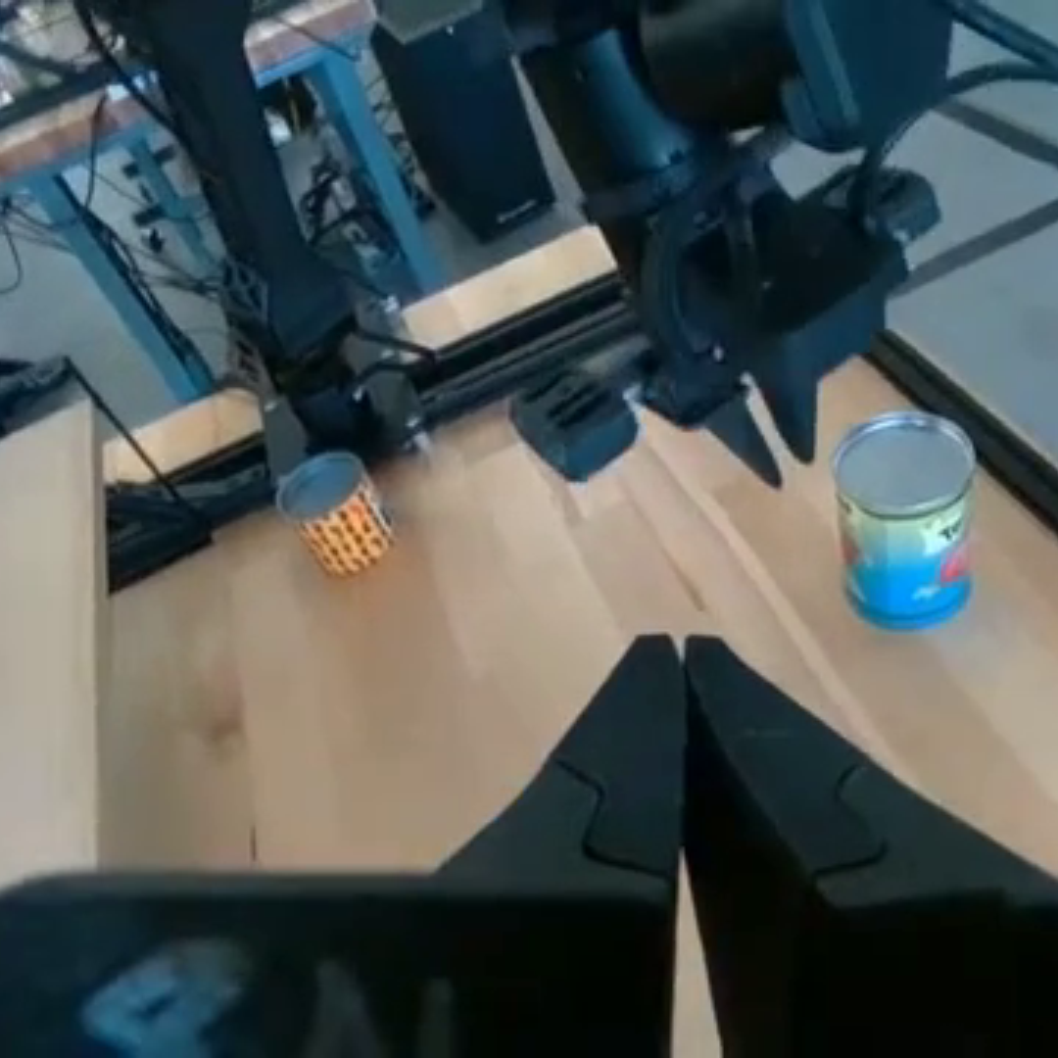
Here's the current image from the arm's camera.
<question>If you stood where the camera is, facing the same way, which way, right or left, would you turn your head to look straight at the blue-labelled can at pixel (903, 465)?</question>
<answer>right</answer>
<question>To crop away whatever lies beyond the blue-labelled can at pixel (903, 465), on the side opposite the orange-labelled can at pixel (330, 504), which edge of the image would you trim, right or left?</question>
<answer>right</answer>
